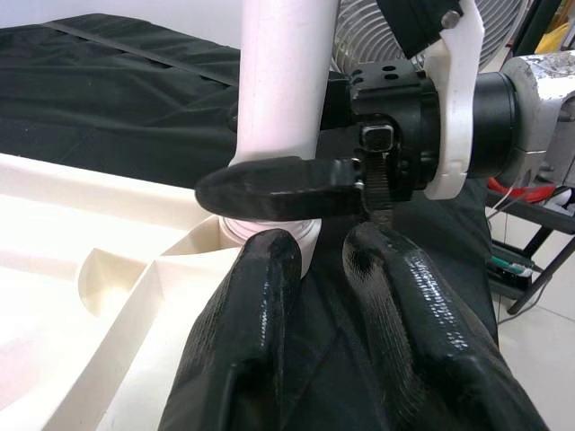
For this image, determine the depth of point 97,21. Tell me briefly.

The z-distance from the camera to point 97,21 is 21.5 in.

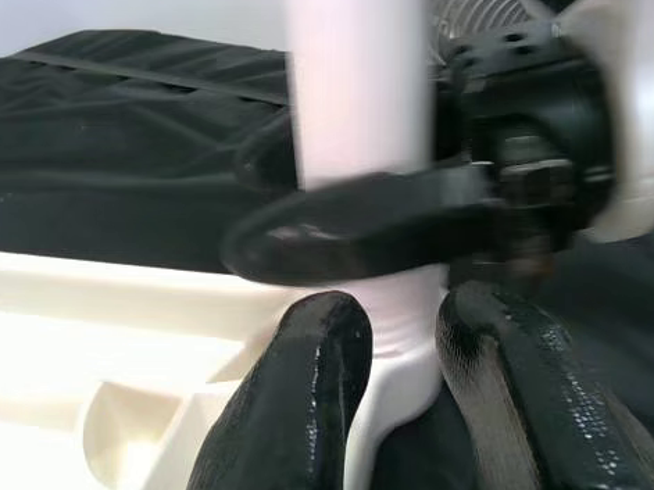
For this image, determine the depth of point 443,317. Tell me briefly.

The z-distance from the camera to point 443,317 is 3.8 in.

